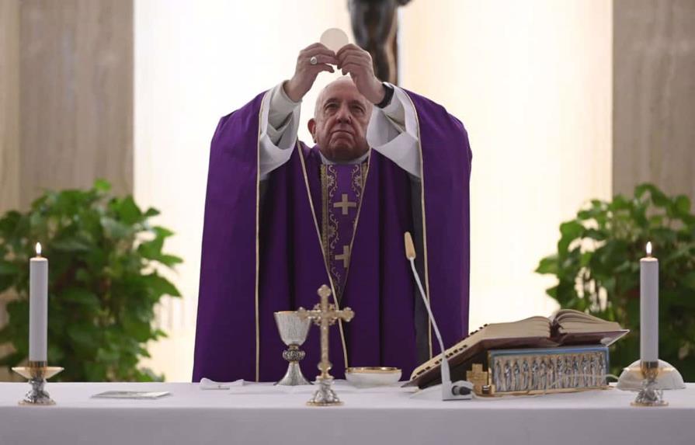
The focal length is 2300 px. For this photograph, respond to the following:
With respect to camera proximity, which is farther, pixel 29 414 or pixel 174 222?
pixel 174 222

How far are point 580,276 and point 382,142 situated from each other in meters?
5.18

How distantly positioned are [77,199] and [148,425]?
7056mm

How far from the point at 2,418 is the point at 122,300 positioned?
22.8 ft

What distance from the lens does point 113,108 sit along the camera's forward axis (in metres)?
13.0

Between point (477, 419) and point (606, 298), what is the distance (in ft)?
26.0

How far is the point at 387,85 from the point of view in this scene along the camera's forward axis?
6641 mm

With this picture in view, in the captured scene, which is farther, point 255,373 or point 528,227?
point 528,227

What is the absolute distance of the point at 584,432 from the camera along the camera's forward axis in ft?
14.1

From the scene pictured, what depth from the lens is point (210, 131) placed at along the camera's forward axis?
14.2 meters

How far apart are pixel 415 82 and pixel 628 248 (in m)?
3.72

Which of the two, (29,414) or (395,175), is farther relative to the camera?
(395,175)

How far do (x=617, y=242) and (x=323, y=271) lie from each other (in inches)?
185

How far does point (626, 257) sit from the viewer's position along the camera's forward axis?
11.2 metres

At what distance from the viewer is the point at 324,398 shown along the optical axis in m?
4.46

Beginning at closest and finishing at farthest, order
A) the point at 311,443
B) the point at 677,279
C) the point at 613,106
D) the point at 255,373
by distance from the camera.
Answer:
the point at 311,443, the point at 255,373, the point at 677,279, the point at 613,106

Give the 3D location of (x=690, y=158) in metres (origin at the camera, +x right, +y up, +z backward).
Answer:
(1.88, 0.35, -12.59)

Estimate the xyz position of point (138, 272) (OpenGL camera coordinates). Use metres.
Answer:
(-1.05, -0.25, -11.52)

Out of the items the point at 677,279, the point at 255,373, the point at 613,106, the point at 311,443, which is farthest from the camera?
the point at 613,106

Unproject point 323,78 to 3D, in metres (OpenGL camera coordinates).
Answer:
(-0.15, 0.89, -14.19)

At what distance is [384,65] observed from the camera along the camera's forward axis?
42.1 ft

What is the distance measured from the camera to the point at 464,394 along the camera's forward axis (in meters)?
4.61

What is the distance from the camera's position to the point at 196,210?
1416 centimetres
